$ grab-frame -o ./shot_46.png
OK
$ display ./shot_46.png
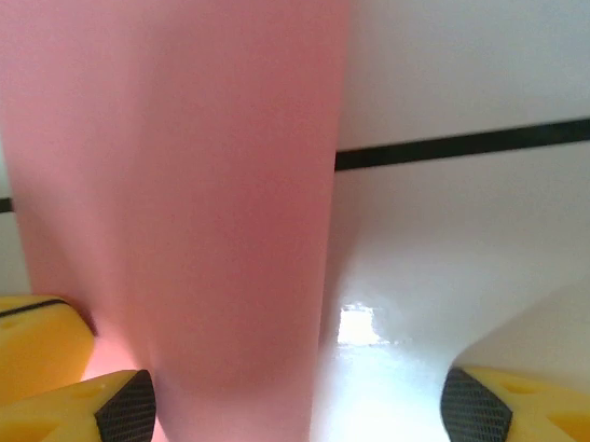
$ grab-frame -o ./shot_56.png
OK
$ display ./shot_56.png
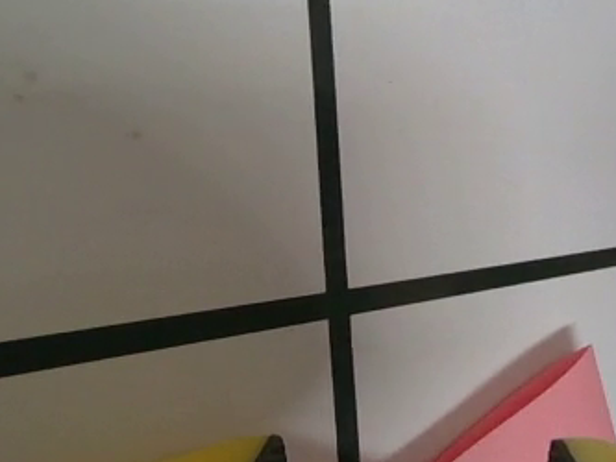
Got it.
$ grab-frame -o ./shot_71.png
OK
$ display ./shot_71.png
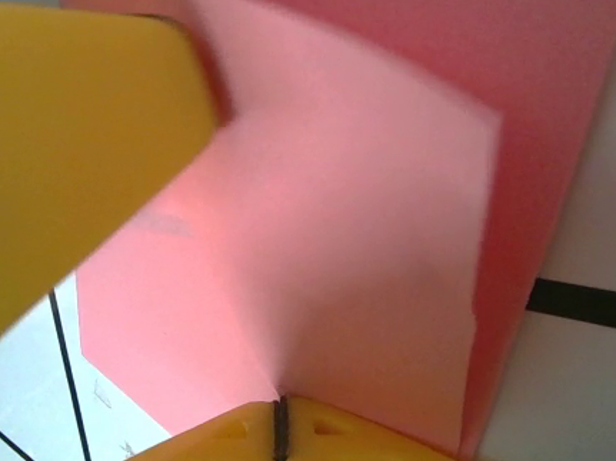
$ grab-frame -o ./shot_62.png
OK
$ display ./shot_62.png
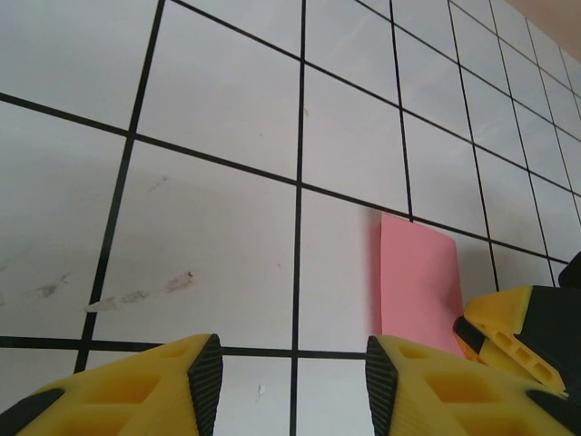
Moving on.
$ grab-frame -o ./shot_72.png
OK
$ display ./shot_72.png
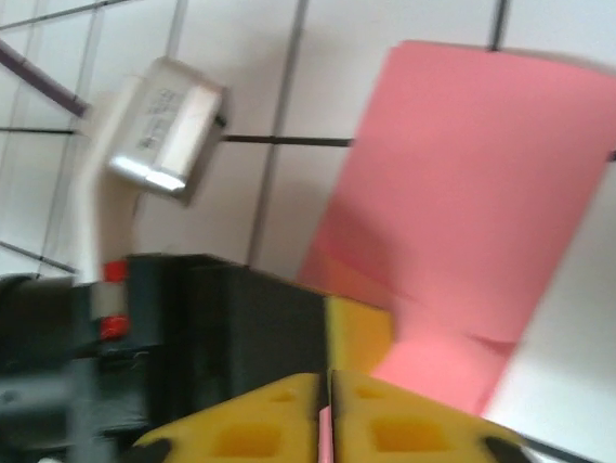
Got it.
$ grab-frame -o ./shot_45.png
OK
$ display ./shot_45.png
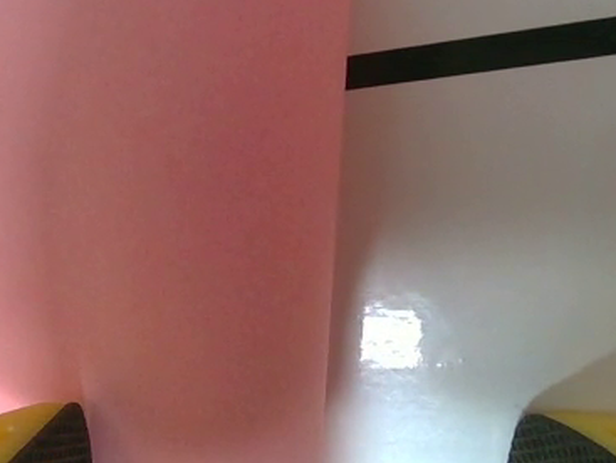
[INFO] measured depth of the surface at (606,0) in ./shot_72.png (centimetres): 14.6
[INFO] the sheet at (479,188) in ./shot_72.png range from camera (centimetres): 16.1
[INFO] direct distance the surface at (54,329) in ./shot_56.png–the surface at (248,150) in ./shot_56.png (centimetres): 3.4
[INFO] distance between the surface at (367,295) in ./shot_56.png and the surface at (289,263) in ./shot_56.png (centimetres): 1.5
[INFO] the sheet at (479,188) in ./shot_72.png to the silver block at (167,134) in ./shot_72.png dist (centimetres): 11.3
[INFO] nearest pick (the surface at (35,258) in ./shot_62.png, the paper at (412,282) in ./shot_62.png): surface at (35,258) in ./shot_62.png
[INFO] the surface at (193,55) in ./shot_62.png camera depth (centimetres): 21.4
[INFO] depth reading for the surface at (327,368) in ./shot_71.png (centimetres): 8.7
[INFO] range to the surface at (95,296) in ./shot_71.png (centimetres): 12.8
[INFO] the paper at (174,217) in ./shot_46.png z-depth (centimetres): 9.5
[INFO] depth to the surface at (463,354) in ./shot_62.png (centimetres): 25.7
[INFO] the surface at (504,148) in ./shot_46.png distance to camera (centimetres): 7.4
